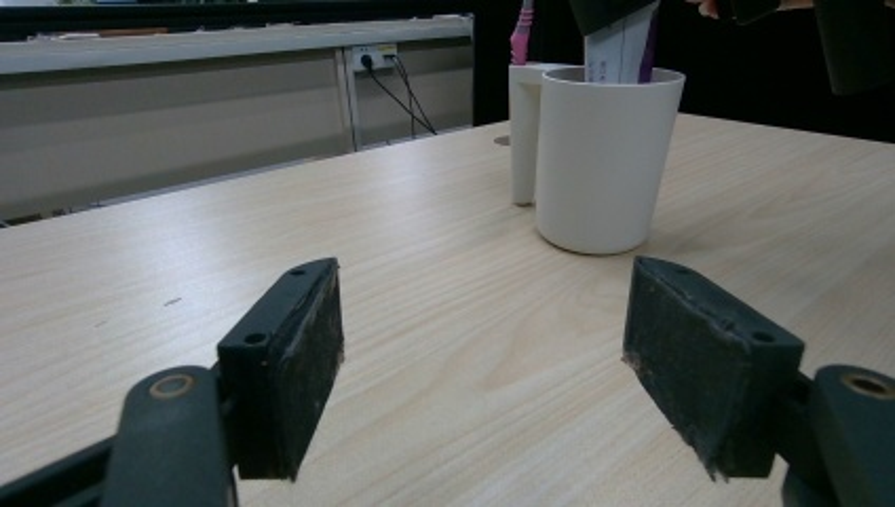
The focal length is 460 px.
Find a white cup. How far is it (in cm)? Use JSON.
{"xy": [606, 121], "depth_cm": 23.2}
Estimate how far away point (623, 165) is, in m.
0.243
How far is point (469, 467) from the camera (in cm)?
15.2
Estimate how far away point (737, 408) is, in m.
0.069
